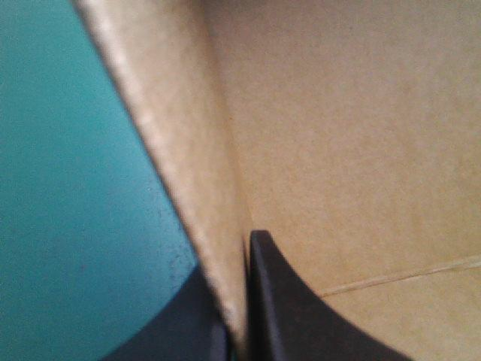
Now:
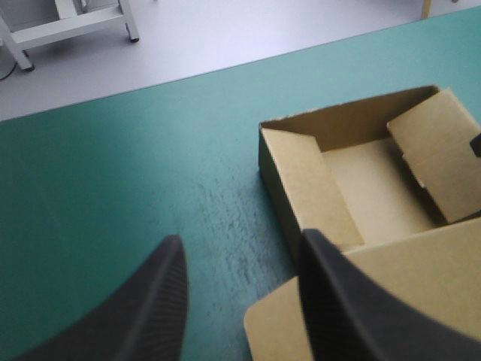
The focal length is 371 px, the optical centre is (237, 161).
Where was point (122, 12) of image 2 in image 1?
out of view
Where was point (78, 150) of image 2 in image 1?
out of view
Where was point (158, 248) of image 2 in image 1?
on the gripper
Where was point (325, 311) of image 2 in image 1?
on the gripper
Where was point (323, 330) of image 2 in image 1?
on the gripper
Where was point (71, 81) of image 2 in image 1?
out of view
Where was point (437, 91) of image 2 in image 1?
out of view
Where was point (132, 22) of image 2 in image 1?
out of view
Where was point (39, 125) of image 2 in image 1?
out of view
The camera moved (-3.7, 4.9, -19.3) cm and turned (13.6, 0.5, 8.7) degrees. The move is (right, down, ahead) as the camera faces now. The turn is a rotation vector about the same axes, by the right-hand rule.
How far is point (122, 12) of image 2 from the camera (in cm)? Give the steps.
In image 1: out of view, so can't triangulate
Depth by eye ≈ 205.7 cm
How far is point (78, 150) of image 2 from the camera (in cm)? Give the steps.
In image 1: out of view, so can't triangulate
Depth by eye ≈ 63.5 cm
